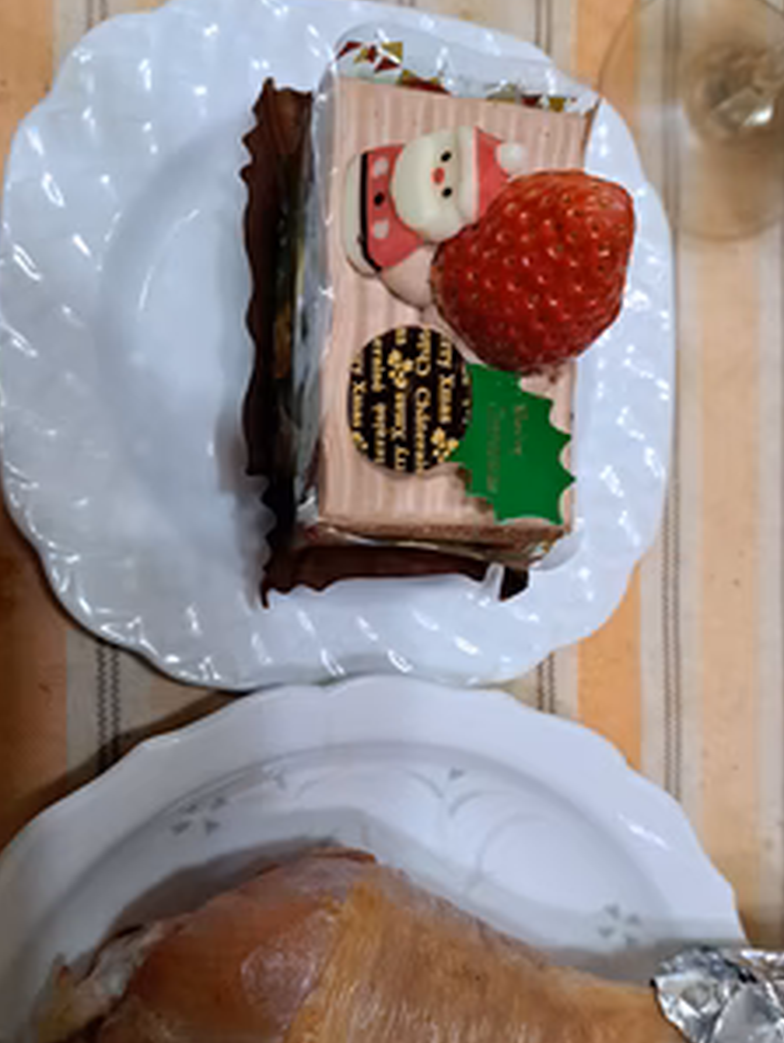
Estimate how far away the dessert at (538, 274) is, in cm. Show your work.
Edges: (397, 42), (397, 576)
Real span ~ 11.9 cm
Apparent span = 576 - 42 = 534 px
Focal length ~ 970 px
Depth = focal length * real span / apparent span = 970 * 11.9 / 534 = 21.6 cm
